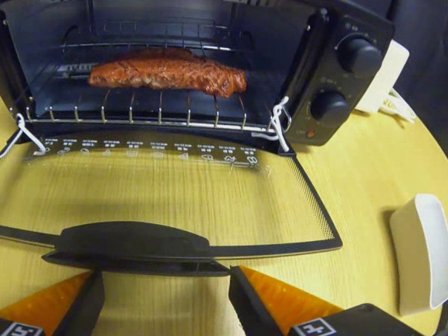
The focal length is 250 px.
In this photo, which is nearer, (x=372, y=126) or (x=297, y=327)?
(x=297, y=327)

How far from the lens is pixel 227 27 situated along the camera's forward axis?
1.111 ft

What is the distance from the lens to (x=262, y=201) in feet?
0.749

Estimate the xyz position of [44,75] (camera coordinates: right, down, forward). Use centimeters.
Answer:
(-17.7, -11.4, 19.5)

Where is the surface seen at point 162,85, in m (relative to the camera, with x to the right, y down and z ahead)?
(-0.044, -0.073, 0.179)

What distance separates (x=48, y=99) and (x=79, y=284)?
0.212 m

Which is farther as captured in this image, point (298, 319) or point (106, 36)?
point (106, 36)

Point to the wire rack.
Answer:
(144,111)

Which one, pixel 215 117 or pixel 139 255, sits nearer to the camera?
pixel 139 255

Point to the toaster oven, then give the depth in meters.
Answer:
(172, 38), 0.332 meters

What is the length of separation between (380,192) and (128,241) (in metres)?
0.294

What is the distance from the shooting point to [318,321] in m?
0.077

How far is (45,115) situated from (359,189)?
34.4 centimetres

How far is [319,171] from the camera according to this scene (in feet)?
0.894

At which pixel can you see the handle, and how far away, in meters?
[134,243], 0.142 meters

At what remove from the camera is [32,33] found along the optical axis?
152 millimetres

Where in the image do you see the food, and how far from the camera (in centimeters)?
(168,72), 17.7 centimeters

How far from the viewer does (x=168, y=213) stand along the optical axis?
7.85 inches

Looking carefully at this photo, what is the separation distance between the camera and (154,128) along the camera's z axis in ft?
0.649

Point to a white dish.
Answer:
(423, 254)

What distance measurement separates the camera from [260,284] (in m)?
0.124

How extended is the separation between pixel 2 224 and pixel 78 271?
0.288ft
